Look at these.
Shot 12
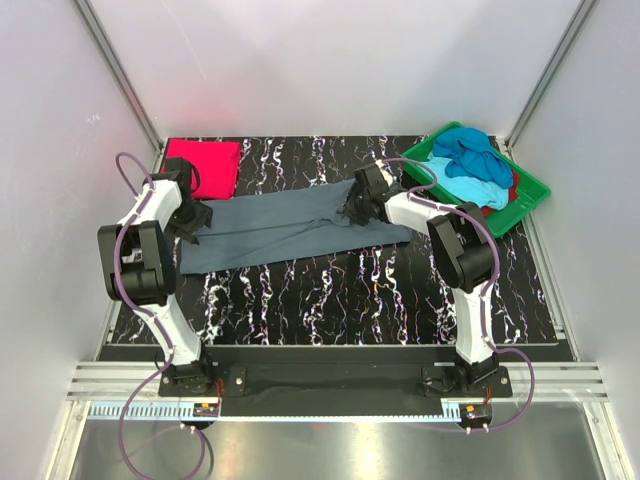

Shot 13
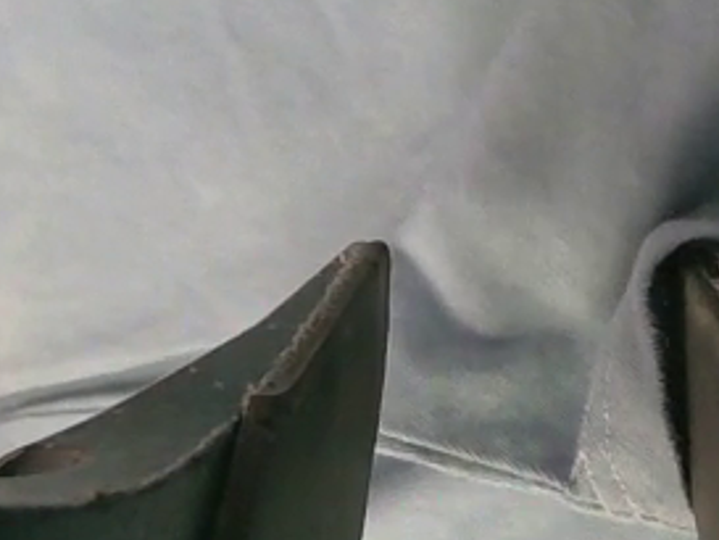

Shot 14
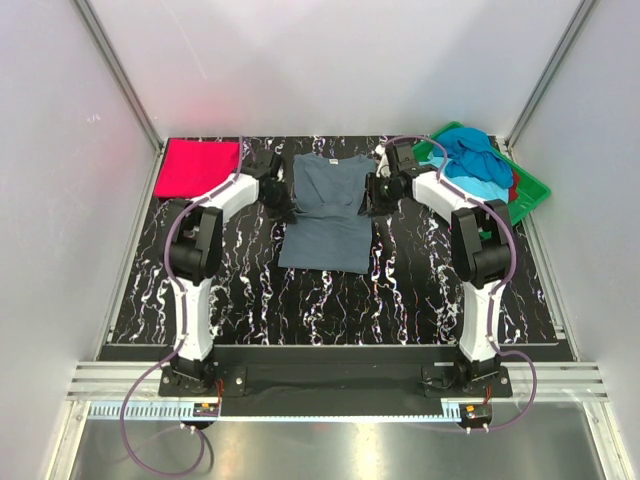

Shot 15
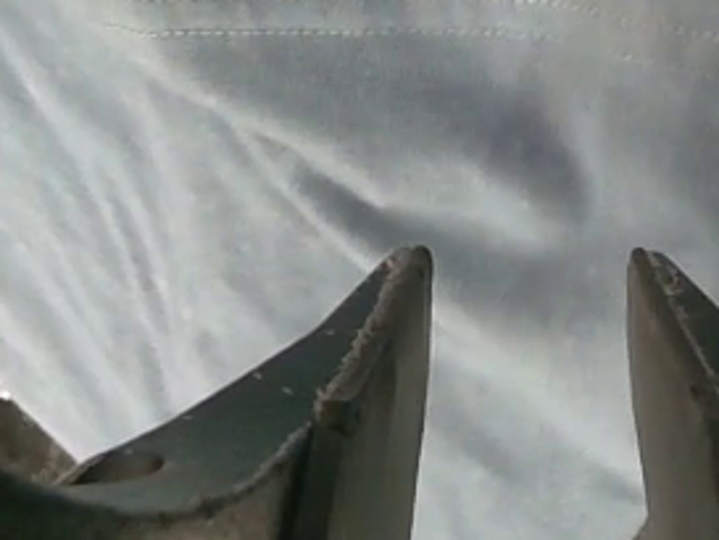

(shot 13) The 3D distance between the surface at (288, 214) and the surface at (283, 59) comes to 3.6 cm.
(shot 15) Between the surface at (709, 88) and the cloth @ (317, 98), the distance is 6.8 cm.
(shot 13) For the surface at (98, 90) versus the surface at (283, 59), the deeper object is the surface at (98, 90).
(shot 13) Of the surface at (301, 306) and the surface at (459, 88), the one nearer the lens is the surface at (301, 306).
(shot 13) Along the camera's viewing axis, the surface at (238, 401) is 9.6 cm out.
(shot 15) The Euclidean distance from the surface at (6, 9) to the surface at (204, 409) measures 18.8 cm.
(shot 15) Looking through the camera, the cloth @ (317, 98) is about 17.7 cm away.
